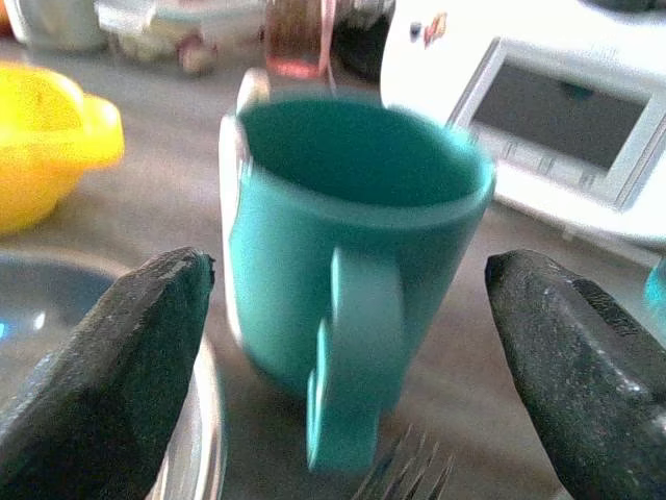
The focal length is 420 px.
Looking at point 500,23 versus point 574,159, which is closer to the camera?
point 574,159

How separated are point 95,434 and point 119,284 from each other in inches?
1.11

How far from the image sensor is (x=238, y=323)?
136 millimetres

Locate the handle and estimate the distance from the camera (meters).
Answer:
(350, 365), 0.087 meters

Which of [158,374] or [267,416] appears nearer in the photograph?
[158,374]

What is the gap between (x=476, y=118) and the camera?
0.919 feet

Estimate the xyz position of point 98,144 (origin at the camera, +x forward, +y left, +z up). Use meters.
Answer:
(0.191, 0.105, 0.045)

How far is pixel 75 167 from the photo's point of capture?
7.52 inches

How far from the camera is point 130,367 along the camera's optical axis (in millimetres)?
61

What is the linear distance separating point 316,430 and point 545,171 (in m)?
0.226

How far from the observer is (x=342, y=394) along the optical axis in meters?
0.090

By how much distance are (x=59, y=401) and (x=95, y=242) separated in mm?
179

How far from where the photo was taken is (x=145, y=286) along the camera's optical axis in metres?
0.074

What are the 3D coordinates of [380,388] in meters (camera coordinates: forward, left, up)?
(0.090, -0.011, -0.031)

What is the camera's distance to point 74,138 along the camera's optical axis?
18.4cm

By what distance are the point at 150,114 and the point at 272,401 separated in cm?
27.8

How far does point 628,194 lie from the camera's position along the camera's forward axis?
237mm

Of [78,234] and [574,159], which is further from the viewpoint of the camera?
[574,159]
